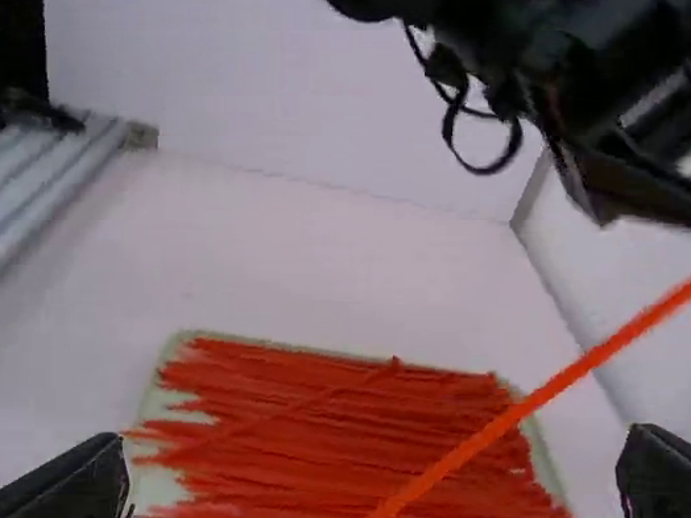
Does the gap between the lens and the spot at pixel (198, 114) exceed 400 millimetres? yes
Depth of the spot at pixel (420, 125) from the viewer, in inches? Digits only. 32.4
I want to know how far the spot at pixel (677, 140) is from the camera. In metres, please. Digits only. 0.184
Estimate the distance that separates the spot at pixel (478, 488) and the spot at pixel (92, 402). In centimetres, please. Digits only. 33.1
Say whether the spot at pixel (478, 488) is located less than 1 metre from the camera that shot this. yes
